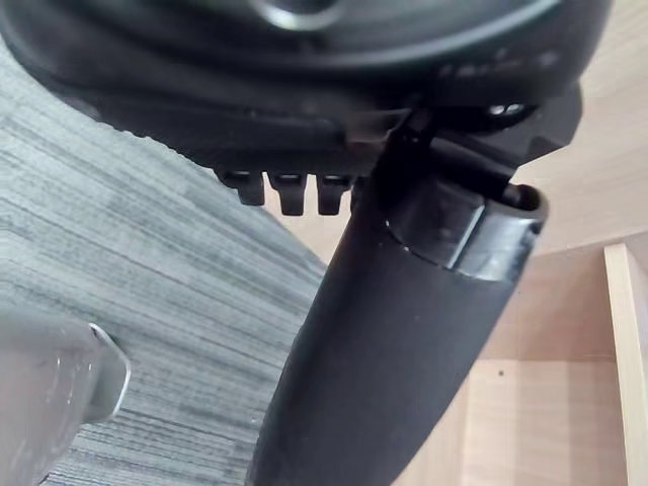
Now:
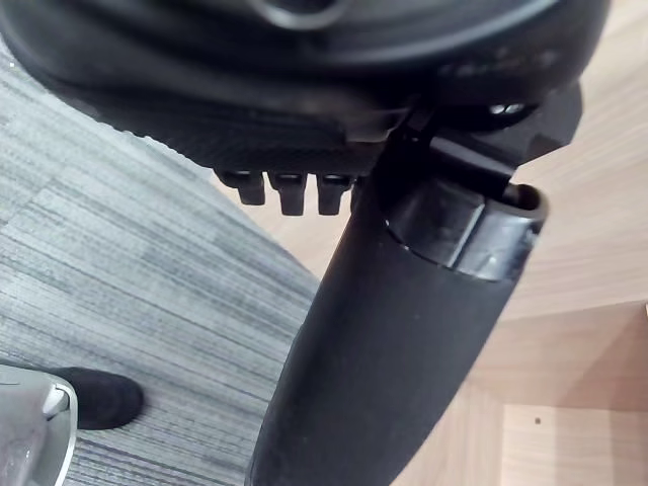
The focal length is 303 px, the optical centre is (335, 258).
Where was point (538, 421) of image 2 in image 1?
[501, 373]
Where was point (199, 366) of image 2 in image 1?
[174, 318]
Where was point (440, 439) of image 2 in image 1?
hidden
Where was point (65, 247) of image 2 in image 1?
[24, 192]
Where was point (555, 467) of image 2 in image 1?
[515, 413]
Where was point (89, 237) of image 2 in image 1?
[50, 182]
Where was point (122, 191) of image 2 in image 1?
[83, 136]
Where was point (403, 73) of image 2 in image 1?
on the gripper
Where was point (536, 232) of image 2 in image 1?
on the gripper
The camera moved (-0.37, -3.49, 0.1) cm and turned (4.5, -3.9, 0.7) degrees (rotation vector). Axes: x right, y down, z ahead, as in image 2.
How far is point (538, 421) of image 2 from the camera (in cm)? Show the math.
Same point in image 1: (501, 373)
Lens distortion: small
Corrected for the turn = (501, 373) rotated by (-4.5, 3.9, -0.7) degrees = (537, 404)
Parallax in y = 404 − 421 = -17 px
Pixels from centre = 404 − 258 = 146 px
Depth = (focal length × move down − pixels from centre × move ahead) ÷ parallax = (303 × (-3.49) − 146 × 0.1) ÷ (-17) = (-1057.47 − 14.6) ÷ (-17) = -1072.07 ÷ (-17) = 63.1 cm
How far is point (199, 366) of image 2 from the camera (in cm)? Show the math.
Same point in image 1: (174, 318)
Lens distortion: small
Corrected for the turn = (174, 318) rotated by (-4.5, 3.9, -0.7) degrees = (198, 343)
Parallax in y = 343 − 366 = -23 px
Pixels from centre = 343 − 258 = 85 px
Depth = (focal length × move down − pixels from centre × move ahead) ÷ parallax = (303 × (-3.49) − 85 × 0.1) ÷ (-23) = (-1057.47 − 8.5) ÷ (-23) = -1065.97 ÷ (-23) = 46.3 cm
